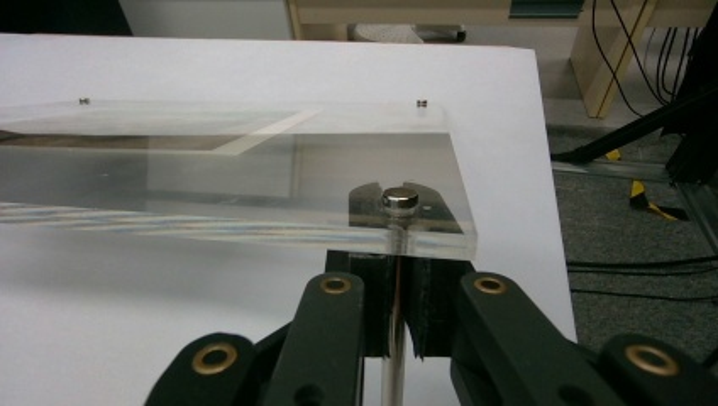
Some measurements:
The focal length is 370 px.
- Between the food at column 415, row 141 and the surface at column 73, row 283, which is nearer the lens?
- No food in view.
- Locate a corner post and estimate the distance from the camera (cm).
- column 398, row 202, 8.4 cm
